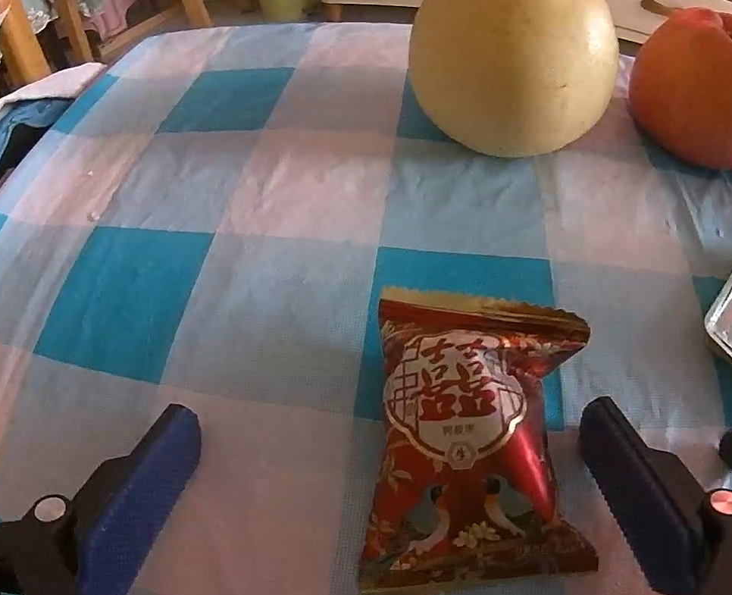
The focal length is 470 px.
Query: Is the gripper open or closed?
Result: It is open.
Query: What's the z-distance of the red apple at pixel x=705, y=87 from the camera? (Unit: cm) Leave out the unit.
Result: 13.0
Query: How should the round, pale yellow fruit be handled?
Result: Grip it gently but securely so it doesn't bruise or roll away.
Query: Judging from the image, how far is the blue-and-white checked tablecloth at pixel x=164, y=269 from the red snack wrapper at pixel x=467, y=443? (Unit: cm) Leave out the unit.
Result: 10.9
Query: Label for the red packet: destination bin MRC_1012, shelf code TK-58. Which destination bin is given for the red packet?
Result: The destination bin is MRC_1012.
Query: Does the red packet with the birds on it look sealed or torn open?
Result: The packet looks sealed.
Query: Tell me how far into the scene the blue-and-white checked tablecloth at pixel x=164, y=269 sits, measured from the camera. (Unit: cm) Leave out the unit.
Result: 14.3
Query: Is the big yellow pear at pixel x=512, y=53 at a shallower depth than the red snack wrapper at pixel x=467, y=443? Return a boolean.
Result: False
